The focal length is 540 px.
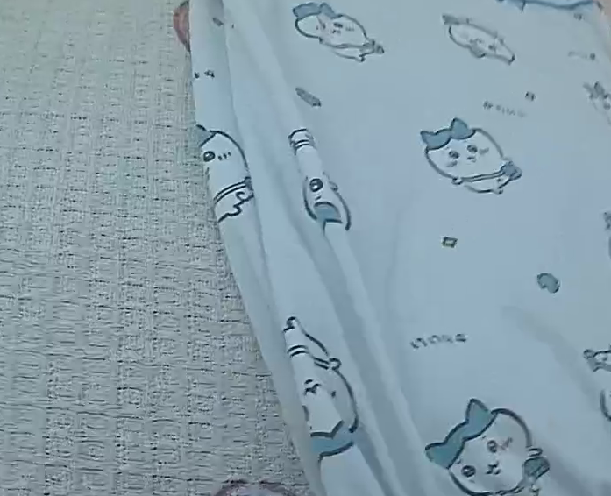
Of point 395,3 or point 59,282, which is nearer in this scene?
point 59,282

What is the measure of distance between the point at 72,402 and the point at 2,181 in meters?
0.079

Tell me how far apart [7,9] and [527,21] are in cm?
30.7

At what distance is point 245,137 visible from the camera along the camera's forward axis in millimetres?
193

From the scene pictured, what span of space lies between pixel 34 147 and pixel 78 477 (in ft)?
0.364

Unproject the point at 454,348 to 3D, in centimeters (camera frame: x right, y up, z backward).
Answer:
(5.3, -3.3, -18.5)

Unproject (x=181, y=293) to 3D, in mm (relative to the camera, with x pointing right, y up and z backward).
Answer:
(-38, -13, -160)

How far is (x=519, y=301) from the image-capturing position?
0.206 m

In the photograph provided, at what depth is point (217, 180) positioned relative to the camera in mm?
181

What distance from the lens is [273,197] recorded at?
183 millimetres

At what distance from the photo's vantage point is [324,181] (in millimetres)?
191

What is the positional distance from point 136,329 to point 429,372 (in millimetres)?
97

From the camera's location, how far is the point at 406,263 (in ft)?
0.637

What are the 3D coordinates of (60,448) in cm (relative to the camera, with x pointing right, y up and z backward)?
(-6.6, -5.3, -12.8)

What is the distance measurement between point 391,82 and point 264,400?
15.7 cm

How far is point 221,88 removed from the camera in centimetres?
20.2

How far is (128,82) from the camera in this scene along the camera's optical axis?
0.631 feet

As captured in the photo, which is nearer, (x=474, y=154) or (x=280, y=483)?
(x=280, y=483)

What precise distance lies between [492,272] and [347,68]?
105mm

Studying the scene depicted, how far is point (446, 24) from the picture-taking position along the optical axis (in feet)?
0.919
